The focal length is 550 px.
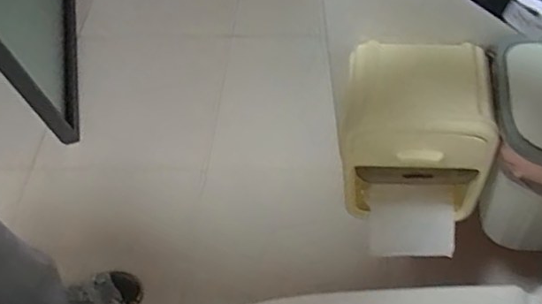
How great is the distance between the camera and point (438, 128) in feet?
1.769

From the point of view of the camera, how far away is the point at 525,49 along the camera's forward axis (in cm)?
55.6

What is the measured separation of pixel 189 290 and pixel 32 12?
0.735 metres

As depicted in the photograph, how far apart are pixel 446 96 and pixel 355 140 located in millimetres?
102

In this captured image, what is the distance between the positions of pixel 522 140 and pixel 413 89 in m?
0.120

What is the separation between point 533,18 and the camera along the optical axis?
0.798ft

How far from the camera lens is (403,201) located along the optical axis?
0.700 meters

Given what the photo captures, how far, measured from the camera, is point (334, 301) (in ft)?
1.985

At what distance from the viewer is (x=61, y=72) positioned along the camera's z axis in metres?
1.437

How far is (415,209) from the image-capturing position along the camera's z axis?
69.2cm

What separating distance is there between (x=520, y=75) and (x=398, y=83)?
0.399 ft

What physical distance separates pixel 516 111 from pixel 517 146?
3.4 cm

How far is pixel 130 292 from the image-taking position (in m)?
1.099

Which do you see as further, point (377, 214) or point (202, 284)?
point (202, 284)

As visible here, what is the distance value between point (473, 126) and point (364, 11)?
0.518 ft

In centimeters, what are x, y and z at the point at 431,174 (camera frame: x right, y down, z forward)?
(17.6, 2.5, 58.9)

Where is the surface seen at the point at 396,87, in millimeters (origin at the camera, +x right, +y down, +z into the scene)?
(131, -65, 570)

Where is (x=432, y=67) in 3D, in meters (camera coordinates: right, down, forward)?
(0.172, -0.088, 0.581)

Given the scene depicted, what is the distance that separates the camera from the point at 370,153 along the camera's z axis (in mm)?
576
